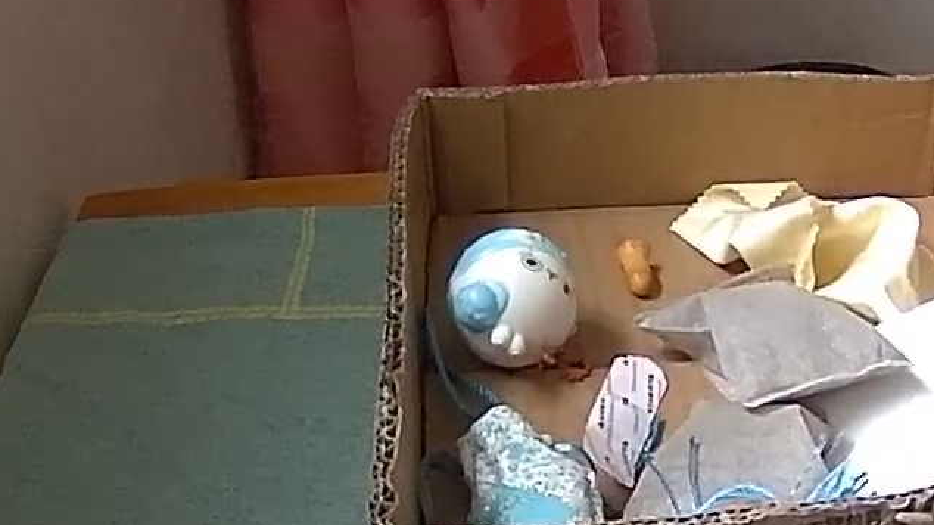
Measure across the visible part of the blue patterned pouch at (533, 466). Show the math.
Actual size ≈ 3.7 cm
Edge pixels: (464, 476), (583, 459)
Size in pixels = √((583 − 464)² + (476 − 459)²) = 120 px
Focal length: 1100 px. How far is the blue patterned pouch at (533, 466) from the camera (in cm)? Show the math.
Distance = focal length × actual size ÷ size in pixels = 1100 × 3.7 ÷ 120 = 33.9 cm
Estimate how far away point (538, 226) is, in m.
0.471
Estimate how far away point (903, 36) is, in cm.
128.5
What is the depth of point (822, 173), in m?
0.477
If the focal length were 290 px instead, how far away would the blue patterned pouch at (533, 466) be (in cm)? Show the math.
Distance = focal length × actual size ÷ size in pixels = 290 × 3.7 ÷ 120 = 8.9 cm
